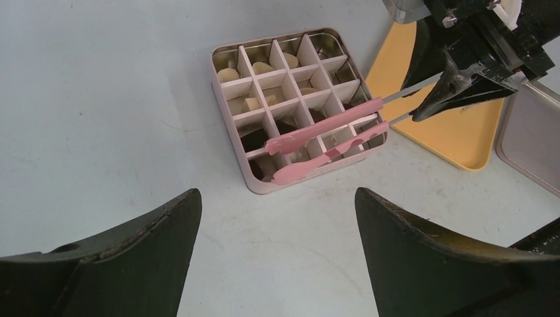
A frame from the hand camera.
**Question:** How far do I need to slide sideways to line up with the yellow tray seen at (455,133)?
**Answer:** right: 27.5 cm

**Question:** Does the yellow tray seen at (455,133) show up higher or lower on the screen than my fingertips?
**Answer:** higher

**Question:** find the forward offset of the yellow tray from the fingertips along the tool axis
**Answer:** roughly 22.8 cm

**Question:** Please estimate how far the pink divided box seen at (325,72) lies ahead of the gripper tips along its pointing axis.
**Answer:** roughly 23.6 cm

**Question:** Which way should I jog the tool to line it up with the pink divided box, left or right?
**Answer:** right

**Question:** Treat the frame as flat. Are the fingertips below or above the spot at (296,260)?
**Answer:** above

